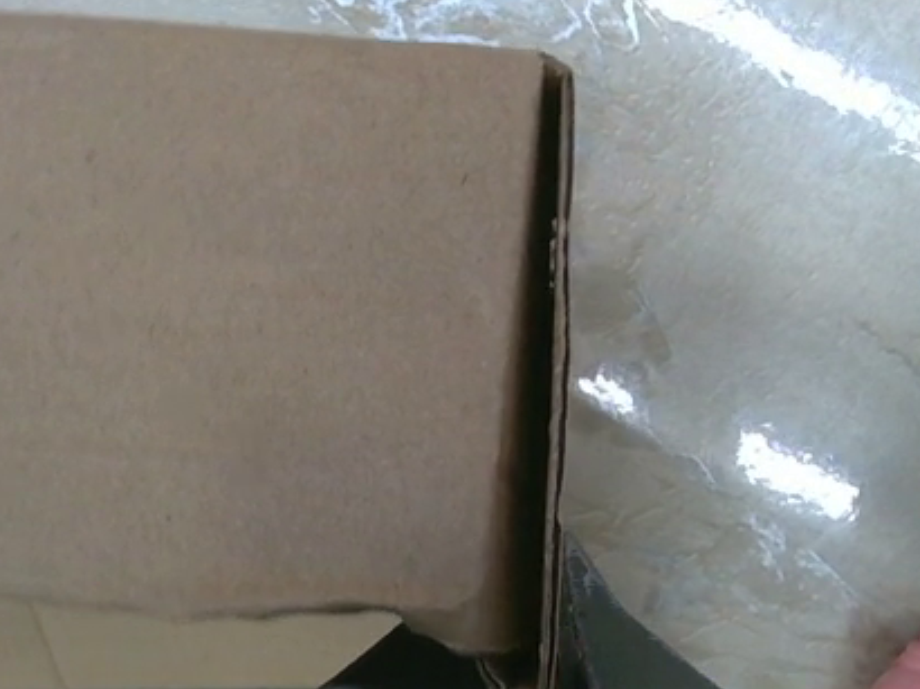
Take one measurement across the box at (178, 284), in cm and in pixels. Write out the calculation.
True size ~ 5.6 cm
Endpoints: (156, 614), (197, 27)
Size in the image = sqrt((197 - 156)**2 + (614 - 27)**2) = 588 px
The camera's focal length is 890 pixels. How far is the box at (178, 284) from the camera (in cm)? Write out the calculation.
Depth = focal length * true size / size in the image = 890 * 5.6 / 588 = 8.5 cm
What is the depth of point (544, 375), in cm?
8.5
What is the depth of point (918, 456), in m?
0.235
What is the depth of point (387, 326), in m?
0.080
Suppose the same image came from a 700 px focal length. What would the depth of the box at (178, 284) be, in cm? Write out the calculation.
Depth = focal length * true size / size in the image = 700 * 5.6 / 588 = 6.7 cm
